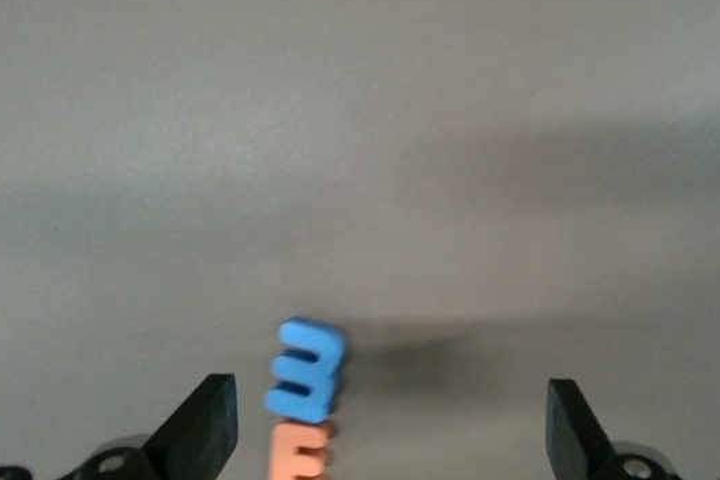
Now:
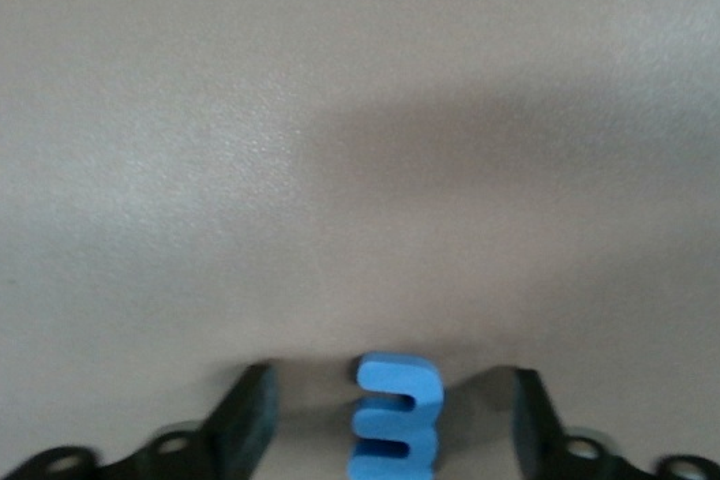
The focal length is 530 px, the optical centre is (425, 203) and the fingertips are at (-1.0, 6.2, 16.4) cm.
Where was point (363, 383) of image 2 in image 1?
[282, 338]
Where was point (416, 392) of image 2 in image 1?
[320, 350]
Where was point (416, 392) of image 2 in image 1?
[320, 350]
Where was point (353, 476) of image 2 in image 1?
[268, 406]
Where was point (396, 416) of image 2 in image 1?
[303, 366]
